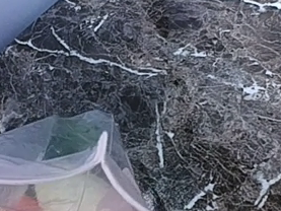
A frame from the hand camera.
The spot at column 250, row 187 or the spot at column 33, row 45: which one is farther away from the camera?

spot at column 33, row 45

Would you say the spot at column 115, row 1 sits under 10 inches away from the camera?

no

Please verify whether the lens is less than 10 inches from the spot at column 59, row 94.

no

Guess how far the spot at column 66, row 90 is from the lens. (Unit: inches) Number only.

18.6

